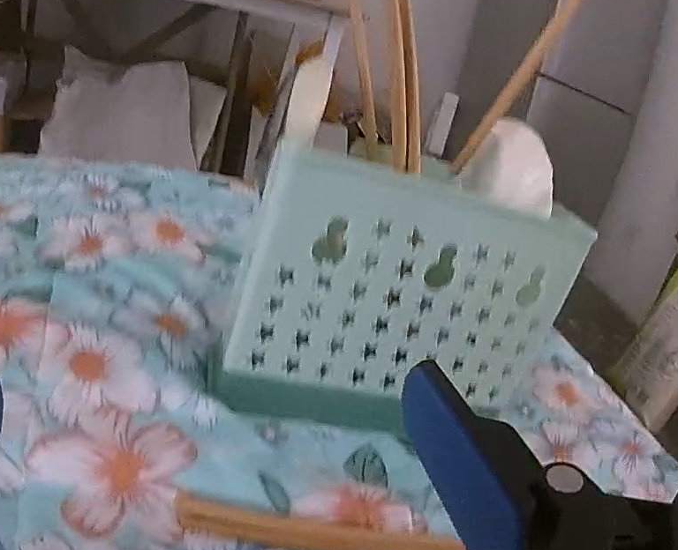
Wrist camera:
Compare the depth of the mint-green perforated utensil basket at (403, 297) and the spot at (142, 11); which is closer to the camera?
Answer: the mint-green perforated utensil basket at (403, 297)
Can you estimate how far the mint-green perforated utensil basket at (403, 297) is from the floral tablecloth at (111, 354)? A rough figure will do. Spell it out.
Answer: fourteen centimetres
Camera distance of the floral tablecloth at (111, 354)? A rough figure will do. Spell it out.
Answer: twenty-four centimetres
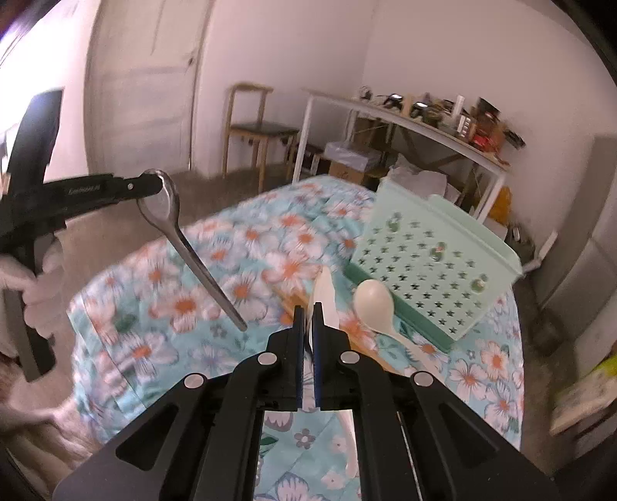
Compare the depth of the table at (162, 347) and the small cream spoon at (376, 306); which is closer to the camera?
Answer: the table
Can you estimate how far the spot at (146, 315) is from the mint-green utensil holder at (432, 258)? A rough figure will do. Spell it out.
Answer: thirty-one centimetres
Camera distance of the spot at (233, 191)? A rough figure will do. Spell it out.
Answer: one hundred forty-seven centimetres
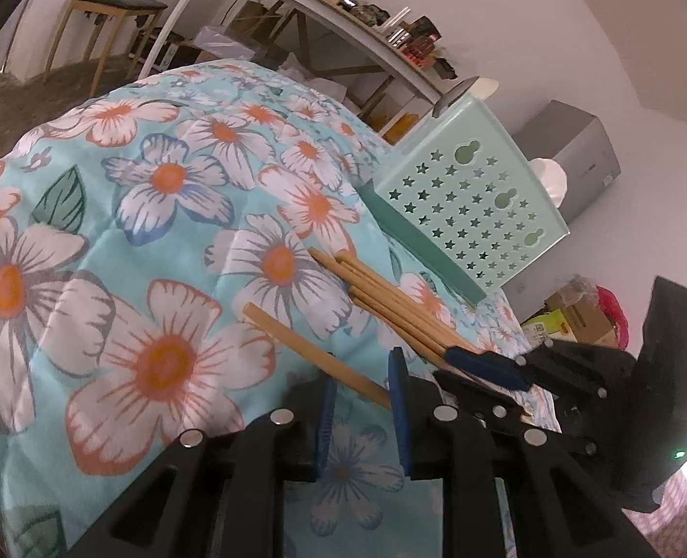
Compare the depth of the grey utensil at (452, 94) and the spot at (164, 323); which is closer to the camera?
Answer: the spot at (164, 323)
Can you estimate how far the floral bedspread at (133, 249) is from the grey utensil at (452, 94)? A rough figure will do. Spell it out.
Answer: twenty-six centimetres
Camera distance of the single chopstick at (308, 352)? A rough figure will do. Spell it out.
Answer: eleven centimetres
